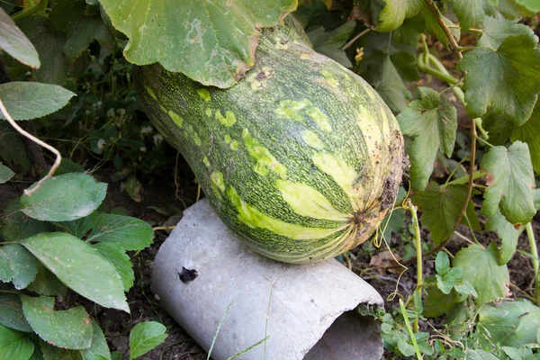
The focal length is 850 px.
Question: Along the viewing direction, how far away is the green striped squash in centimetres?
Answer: 90.2 centimetres.

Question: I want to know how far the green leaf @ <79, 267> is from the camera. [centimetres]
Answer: 81.5 centimetres.

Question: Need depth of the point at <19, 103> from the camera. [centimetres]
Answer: 84.4 centimetres.

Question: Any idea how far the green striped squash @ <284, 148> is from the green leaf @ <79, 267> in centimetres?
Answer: 24.5 centimetres.

